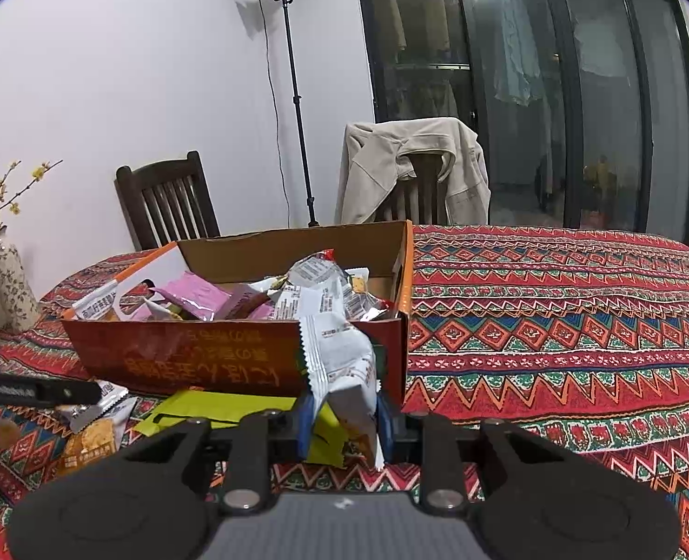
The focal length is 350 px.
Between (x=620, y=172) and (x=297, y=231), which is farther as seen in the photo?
(x=620, y=172)

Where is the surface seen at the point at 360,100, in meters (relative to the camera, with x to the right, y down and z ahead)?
(0.084, -0.971, 1.690)

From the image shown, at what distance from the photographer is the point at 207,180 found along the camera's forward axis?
4.034 ft

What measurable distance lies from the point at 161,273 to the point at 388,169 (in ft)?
3.12

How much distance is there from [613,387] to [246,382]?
0.910 ft

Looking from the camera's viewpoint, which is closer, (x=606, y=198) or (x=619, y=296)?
(x=619, y=296)

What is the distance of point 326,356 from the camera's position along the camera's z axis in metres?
0.14

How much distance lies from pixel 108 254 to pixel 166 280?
0.54 m

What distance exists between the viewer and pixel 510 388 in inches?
8.60

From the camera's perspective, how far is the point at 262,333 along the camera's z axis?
0.683 feet

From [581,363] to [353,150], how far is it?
113.3 centimetres

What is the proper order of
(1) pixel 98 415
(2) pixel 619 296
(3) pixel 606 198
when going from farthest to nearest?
(3) pixel 606 198 > (2) pixel 619 296 > (1) pixel 98 415

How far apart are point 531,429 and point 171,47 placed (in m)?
1.44

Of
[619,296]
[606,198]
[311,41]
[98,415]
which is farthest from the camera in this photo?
[606,198]

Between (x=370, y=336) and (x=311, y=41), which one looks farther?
(x=311, y=41)

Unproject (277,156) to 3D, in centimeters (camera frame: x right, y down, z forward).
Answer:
(-34.7, -64.9, 170.6)

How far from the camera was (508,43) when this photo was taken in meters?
1.75

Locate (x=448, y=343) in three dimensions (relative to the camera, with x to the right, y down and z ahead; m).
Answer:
(0.088, 0.053, 0.280)

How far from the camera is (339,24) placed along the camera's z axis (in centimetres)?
150.8

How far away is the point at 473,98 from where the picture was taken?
5.455 ft

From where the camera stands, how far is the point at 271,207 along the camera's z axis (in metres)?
1.71

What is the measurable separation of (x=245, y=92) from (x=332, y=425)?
1687mm

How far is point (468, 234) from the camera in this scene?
55.3cm
